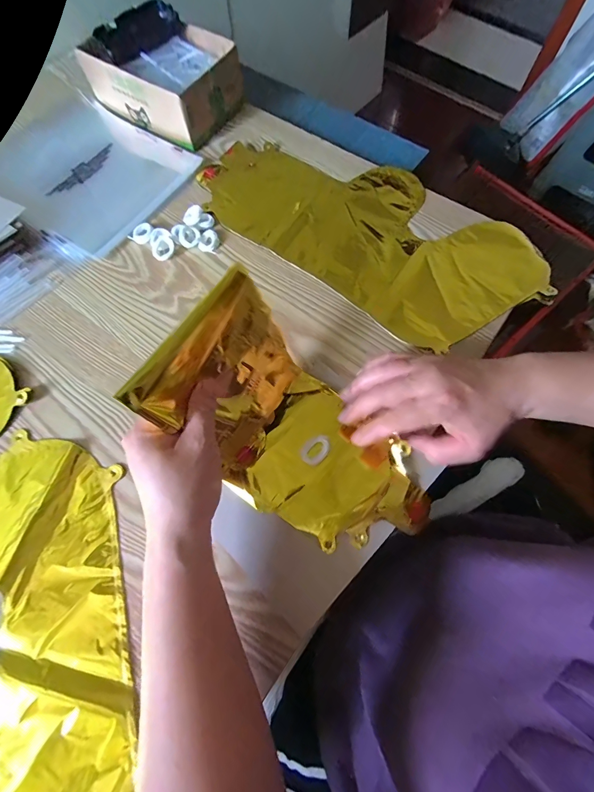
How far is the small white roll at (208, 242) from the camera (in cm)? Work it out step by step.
Endpoints: (208, 229), (208, 252)
True size ≈ 2.9 cm
Apparent size = 252 - 229 = 23 px
Focal length ≈ 350 px
Depth = focal length · true size / apparent size = 350 · 2.9 / 23 = 44.1 cm
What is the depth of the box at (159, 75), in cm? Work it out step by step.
Endpoints: (93, 31), (236, 113)
True size ≈ 23.3 cm
Apparent size = √((236 - 93)² + (113 - 31)²) = 165 px
Depth = focal length · true size / apparent size = 350 · 23.3 / 165 = 49.4 cm
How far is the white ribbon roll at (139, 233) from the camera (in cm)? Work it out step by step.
Endpoints: (149, 223), (135, 243)
True size ≈ 3.0 cm
Apparent size = √((149 - 135)² + (243 - 223)²) = 24 px
Depth = focal length · true size / apparent size = 350 · 3.0 / 24 = 43.8 cm
